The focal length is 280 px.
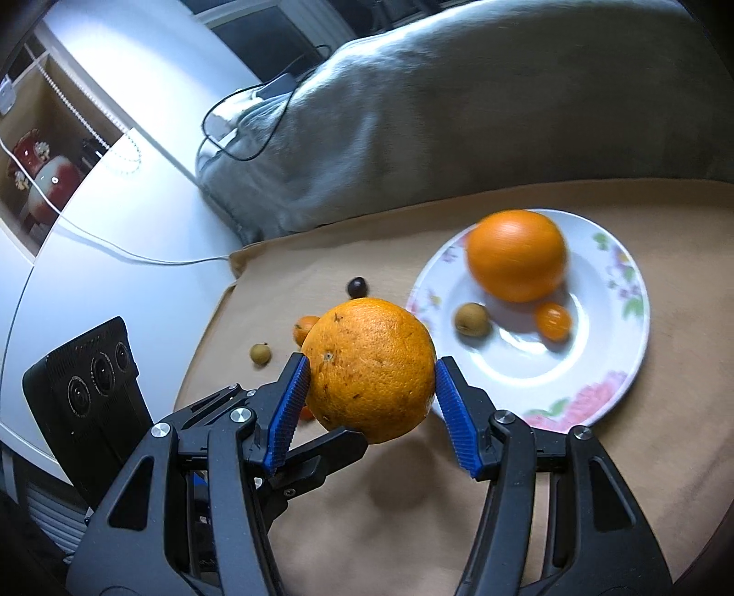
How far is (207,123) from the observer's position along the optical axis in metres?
0.302

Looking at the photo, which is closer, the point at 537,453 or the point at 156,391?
the point at 537,453

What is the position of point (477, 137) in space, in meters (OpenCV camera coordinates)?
(0.093, -0.130, 0.204)

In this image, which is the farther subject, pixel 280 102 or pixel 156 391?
pixel 156 391

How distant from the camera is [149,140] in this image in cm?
35.2

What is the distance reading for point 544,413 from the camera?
13.1 cm

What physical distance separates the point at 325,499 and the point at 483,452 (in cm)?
19.7

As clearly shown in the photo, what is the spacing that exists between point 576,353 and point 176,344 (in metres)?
0.569

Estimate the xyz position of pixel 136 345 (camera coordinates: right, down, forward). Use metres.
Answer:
(-0.405, 0.097, 0.360)

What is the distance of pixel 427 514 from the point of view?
0.477ft

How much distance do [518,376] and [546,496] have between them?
0.087m

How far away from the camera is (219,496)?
42mm

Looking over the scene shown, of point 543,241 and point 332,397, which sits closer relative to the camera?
point 332,397

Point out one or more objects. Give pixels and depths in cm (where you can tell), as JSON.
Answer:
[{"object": "longan", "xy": [471, 319], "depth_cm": 19.3}, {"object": "black cable", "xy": [280, 122]}, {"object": "small mandarin", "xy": [553, 321], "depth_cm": 15.8}, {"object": "floral plate", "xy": [638, 321]}]

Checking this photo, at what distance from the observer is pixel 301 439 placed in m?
0.241

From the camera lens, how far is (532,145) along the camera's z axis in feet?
0.623

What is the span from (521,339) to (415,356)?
0.368 feet

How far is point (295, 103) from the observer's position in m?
0.245
